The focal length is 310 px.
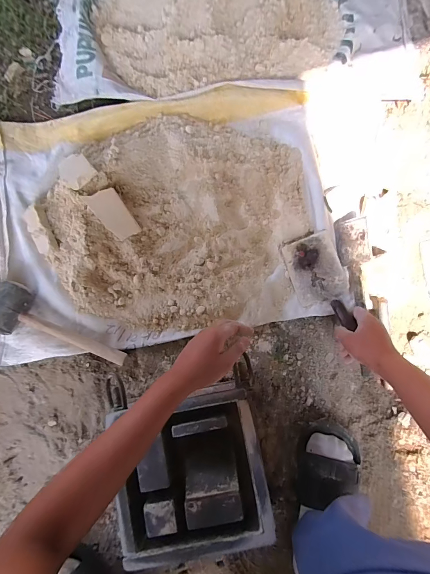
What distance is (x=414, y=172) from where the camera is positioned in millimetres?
687

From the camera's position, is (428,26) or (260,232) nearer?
(260,232)

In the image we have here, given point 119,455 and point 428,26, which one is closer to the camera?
point 119,455

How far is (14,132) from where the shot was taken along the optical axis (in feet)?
2.465

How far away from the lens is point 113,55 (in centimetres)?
77.8

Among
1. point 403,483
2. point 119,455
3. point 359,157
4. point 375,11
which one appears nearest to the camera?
point 119,455

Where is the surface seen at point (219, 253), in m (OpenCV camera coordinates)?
(0.009, -0.065, 0.661)

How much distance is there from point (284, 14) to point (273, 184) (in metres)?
0.416

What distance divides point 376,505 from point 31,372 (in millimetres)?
746

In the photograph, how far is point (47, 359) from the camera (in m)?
0.641

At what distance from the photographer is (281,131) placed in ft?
2.426

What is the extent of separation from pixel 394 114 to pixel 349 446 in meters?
0.720

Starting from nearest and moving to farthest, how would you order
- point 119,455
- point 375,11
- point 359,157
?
1. point 119,455
2. point 359,157
3. point 375,11

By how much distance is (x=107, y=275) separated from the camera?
26.08 inches

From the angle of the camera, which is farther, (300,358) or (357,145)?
(357,145)

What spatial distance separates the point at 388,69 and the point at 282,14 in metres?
0.272

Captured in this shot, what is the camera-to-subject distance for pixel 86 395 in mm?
630

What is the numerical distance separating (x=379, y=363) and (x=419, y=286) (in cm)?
27.3

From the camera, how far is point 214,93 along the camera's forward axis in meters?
0.716

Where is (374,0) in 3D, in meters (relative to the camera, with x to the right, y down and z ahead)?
(0.376, -0.666, 0.791)

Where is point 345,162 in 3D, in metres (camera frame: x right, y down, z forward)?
(0.290, -0.268, 0.705)

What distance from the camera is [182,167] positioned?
2.253 ft

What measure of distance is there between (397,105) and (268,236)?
1.378 feet
